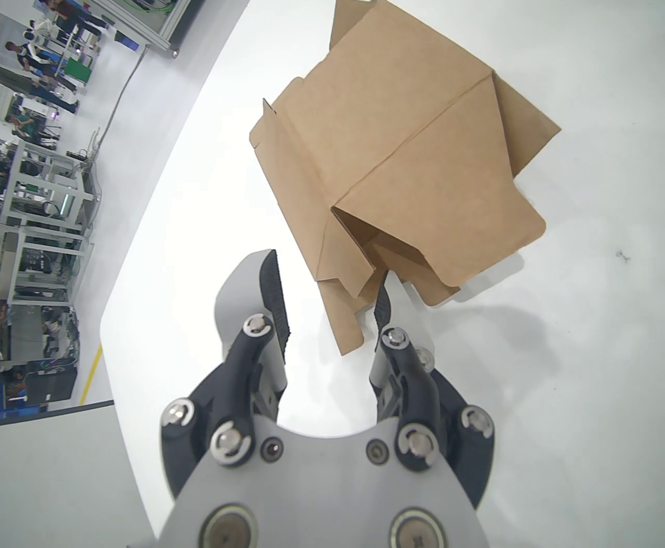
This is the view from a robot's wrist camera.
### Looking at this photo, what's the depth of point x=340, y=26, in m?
0.137 m

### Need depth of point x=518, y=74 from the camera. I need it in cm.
13.0 cm

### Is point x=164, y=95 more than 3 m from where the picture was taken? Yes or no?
no

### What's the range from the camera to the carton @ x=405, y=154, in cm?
9.9 cm

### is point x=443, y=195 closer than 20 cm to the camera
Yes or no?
yes

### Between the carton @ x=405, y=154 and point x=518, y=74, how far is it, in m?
0.107 m

